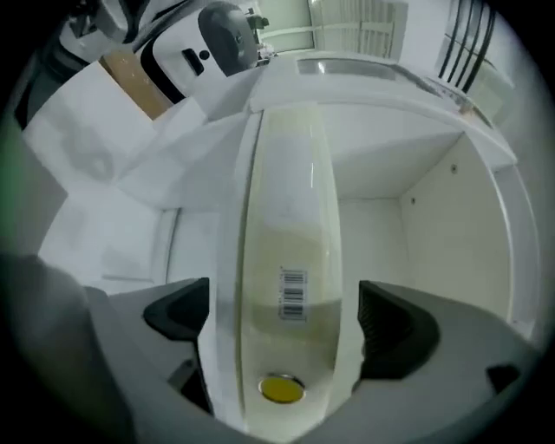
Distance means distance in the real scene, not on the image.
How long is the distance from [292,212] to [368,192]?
11.09 inches

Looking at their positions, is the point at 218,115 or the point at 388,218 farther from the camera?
the point at 218,115

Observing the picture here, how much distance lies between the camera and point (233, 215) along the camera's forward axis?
0.274 feet

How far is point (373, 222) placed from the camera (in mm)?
269

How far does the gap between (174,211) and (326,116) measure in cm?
54.4

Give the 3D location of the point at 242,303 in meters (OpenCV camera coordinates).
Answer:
(-0.020, 0.047, 0.064)

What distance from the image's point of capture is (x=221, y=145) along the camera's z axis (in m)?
0.17

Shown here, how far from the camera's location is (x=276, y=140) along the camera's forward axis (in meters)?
0.10

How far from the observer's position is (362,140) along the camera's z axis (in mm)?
147

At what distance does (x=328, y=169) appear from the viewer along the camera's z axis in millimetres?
78

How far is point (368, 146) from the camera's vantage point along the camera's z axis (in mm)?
152

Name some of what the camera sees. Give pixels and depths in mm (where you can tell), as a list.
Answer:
- plain yellow round sticker (282, 389)
- shelf (417, 173)
- black-and-white barcode (295, 295): 59 mm

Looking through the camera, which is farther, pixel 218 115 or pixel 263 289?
pixel 218 115

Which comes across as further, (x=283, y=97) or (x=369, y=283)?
(x=283, y=97)

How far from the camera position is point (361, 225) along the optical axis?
273 mm

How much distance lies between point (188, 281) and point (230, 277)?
0.05 metres

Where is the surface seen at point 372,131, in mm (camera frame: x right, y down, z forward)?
(120, -112, 129)

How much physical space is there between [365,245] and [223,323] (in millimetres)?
298
